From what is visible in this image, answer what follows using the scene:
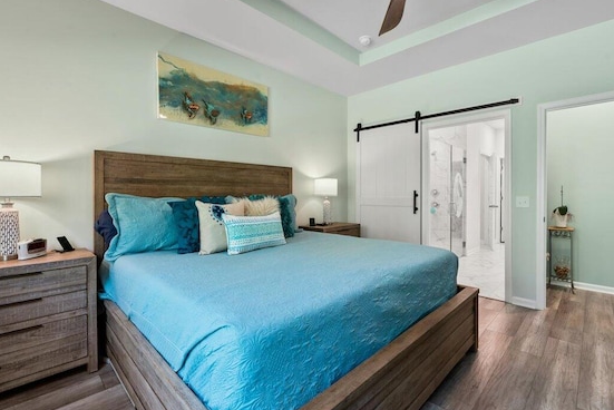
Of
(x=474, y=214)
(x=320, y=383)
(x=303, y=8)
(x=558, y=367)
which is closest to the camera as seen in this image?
(x=320, y=383)

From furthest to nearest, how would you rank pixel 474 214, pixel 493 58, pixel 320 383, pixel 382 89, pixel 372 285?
pixel 474 214
pixel 382 89
pixel 493 58
pixel 372 285
pixel 320 383

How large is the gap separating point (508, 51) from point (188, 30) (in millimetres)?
3182

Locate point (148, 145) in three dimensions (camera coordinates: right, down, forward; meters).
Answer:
(-1.36, -0.52, 2.67)

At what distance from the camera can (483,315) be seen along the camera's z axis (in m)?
2.80

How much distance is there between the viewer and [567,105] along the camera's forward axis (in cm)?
266

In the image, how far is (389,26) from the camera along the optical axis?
2.09 meters

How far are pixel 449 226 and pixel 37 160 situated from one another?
17.6ft

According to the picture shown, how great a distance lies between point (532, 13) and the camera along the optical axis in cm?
235

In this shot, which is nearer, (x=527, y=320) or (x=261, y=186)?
(x=527, y=320)

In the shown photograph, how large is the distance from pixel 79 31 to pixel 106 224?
4.83 feet

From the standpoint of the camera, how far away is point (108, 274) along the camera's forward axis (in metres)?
2.13

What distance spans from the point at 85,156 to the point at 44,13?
3.32 ft

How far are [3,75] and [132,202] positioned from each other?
1.13m

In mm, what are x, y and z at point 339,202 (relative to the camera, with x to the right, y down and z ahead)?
(497, -47, 4525)

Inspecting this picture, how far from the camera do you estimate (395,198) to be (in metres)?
4.04

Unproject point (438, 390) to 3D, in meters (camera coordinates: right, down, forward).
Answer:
(0.76, 1.07, 1.74)

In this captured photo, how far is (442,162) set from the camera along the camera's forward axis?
4.94 m

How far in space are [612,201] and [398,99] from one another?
8.88ft

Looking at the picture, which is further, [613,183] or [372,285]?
[613,183]

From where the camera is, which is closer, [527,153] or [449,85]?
[527,153]

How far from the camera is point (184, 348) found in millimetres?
1119

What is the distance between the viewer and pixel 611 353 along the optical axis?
205cm
